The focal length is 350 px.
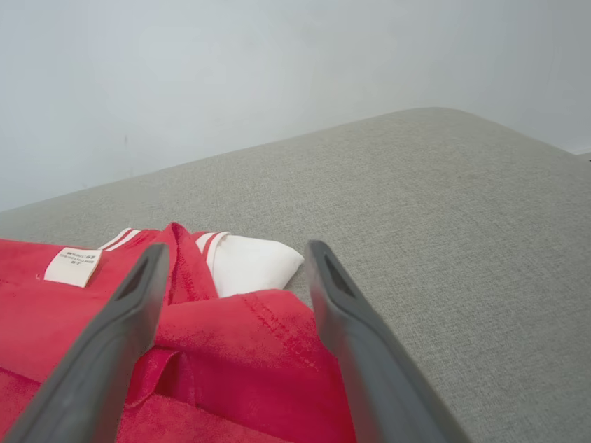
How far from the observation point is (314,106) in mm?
650

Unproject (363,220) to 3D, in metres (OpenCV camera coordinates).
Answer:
(0.051, -0.001, 0.275)

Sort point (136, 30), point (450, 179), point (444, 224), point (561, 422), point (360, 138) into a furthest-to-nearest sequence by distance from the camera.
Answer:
point (136, 30)
point (360, 138)
point (450, 179)
point (444, 224)
point (561, 422)

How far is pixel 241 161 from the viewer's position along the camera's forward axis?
1.313 feet

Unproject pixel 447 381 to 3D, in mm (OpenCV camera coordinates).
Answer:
(72, 77, 176)

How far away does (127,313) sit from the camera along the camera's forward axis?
74 mm

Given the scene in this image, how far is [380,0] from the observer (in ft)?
1.900

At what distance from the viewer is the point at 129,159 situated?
618 mm

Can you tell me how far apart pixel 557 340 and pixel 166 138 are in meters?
0.608

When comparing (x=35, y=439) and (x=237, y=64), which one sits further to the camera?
(x=237, y=64)

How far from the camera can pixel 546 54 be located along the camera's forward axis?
2.316 ft

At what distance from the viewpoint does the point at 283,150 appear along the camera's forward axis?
1.376 ft

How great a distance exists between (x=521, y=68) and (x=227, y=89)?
0.572 m

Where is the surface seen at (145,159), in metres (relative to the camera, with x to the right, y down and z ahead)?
(-0.290, -0.120, 0.626)

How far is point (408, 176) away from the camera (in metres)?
0.324

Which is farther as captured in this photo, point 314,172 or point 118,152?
point 118,152

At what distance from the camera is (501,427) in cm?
16.0

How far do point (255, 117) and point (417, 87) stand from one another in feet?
1.029

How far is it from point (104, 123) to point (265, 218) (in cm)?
46.4

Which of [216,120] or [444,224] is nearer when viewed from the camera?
[444,224]

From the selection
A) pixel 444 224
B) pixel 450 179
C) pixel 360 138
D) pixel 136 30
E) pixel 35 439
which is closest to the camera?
pixel 35 439

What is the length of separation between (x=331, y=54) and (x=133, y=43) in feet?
1.109

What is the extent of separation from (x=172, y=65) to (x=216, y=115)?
0.114 meters
